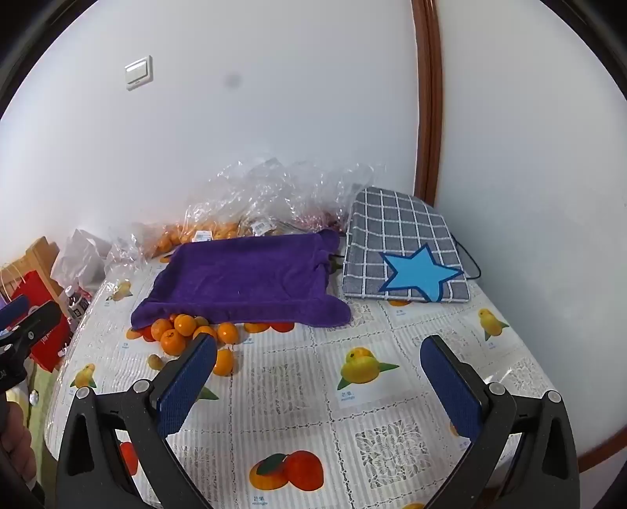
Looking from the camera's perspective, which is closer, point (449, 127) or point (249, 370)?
point (249, 370)

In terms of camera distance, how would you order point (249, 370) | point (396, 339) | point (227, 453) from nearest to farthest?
point (227, 453)
point (249, 370)
point (396, 339)

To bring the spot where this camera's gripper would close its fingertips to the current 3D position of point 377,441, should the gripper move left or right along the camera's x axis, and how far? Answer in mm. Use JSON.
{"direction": "right", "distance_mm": 67}

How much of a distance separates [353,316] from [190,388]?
0.317 metres

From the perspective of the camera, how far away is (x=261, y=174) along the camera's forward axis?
1.915ft

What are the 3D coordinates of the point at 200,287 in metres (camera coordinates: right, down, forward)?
(-0.232, 0.041, 0.436)

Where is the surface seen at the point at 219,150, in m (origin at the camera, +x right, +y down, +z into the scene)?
(-0.260, -0.307, 0.549)

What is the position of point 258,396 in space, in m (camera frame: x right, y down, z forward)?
(-0.076, 0.166, 0.271)

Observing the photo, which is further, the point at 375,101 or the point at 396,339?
the point at 375,101

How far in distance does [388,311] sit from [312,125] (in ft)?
1.627

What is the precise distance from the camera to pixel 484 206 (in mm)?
460

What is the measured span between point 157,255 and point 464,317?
0.711 m

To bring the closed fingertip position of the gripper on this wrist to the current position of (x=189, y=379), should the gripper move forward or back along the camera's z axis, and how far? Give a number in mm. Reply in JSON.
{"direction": "back", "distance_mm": 50}

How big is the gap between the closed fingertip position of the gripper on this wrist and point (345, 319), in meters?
0.241

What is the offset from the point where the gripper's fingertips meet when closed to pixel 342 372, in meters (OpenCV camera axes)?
(0.031, 0.105, 0.168)

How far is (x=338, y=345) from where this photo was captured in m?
0.333

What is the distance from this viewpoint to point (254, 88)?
1.544ft

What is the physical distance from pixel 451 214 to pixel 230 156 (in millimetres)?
628

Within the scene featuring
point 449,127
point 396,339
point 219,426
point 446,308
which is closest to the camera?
point 219,426

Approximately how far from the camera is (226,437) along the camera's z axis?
221 mm

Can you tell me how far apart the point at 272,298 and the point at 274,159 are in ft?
1.273

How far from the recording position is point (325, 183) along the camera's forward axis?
1.609ft

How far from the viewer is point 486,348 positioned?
0.962 ft

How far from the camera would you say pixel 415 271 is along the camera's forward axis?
422 mm

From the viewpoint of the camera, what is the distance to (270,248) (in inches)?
20.45

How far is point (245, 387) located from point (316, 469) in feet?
0.466
